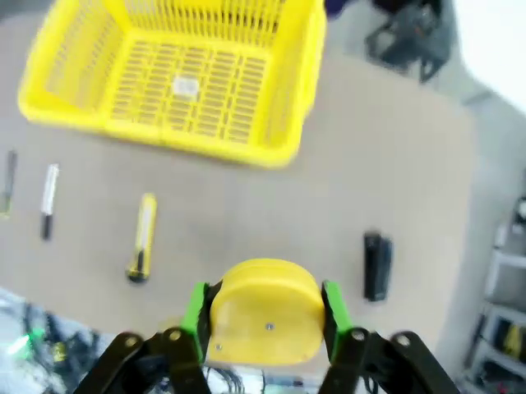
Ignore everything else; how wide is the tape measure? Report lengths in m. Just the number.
0.049

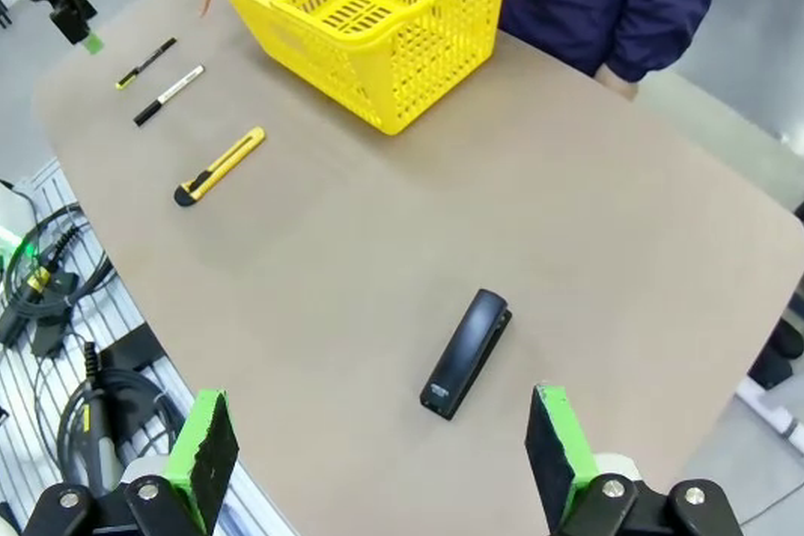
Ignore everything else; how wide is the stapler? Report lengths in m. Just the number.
0.037

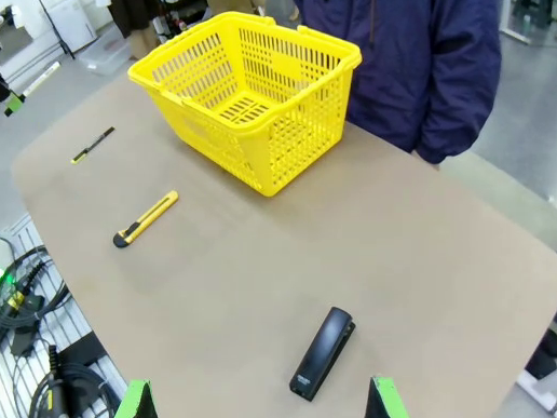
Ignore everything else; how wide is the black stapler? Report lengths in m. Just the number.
0.036

